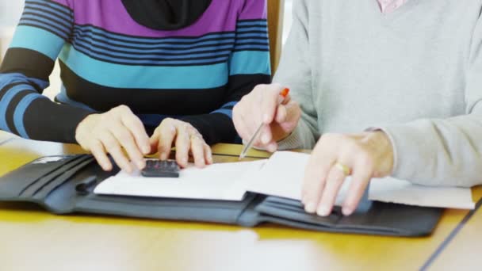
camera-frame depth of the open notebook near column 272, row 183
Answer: Depth: 4.1 ft.
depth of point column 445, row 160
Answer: Estimated at 4.1 ft.
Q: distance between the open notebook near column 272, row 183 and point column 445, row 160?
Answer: Looks like 0.7 ft.
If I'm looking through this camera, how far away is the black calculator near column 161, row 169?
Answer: 4.3 ft from the camera.
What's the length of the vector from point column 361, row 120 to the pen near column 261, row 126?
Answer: 0.8 ft or so.
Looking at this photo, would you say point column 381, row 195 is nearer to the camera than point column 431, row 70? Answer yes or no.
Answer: yes
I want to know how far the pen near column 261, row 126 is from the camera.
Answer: Close to 4.6 ft.
